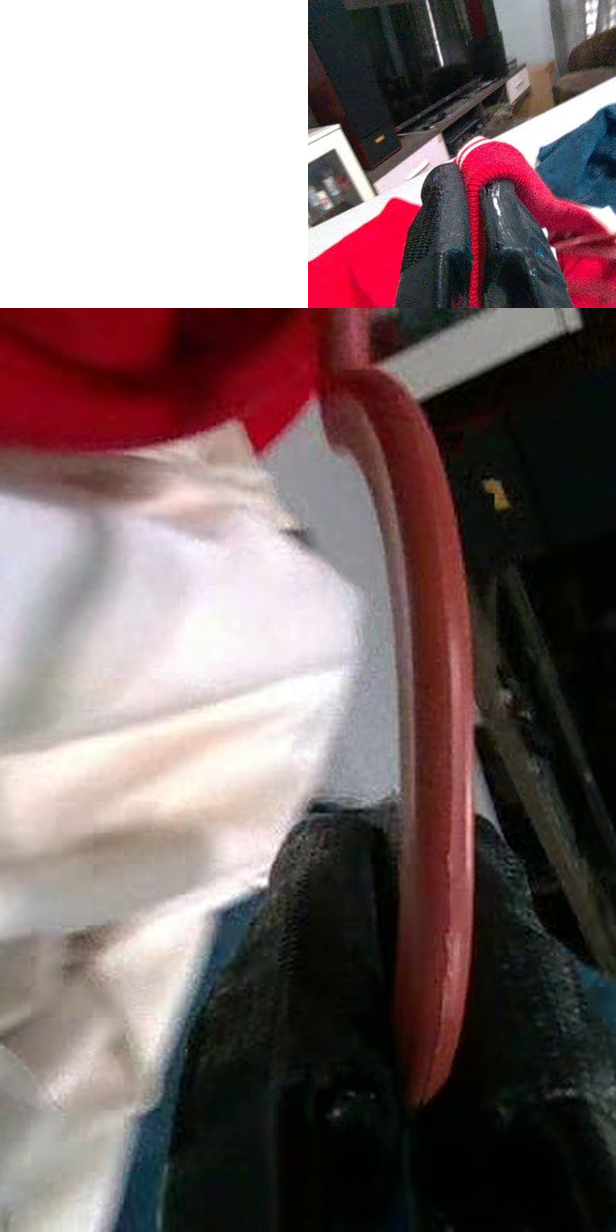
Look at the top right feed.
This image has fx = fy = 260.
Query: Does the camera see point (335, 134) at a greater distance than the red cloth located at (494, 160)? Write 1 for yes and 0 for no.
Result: 1
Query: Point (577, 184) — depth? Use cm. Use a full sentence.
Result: Along the camera's viewing axis, point (577, 184) is 47.0 cm out.
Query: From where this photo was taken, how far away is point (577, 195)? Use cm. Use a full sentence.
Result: The estimated depth of point (577, 195) from the camera is 46.6 cm.
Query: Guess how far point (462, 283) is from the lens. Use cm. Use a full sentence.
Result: From where the picture was taken, point (462, 283) is about 6.0 cm away.
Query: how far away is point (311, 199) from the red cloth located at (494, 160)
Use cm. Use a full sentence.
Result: The direct distance between the red cloth located at (494, 160) and point (311, 199) works out to 115.1 cm.
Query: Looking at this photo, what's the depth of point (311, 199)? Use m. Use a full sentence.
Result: Seen from the camera, point (311, 199) lies at a depth of 1.026 m.
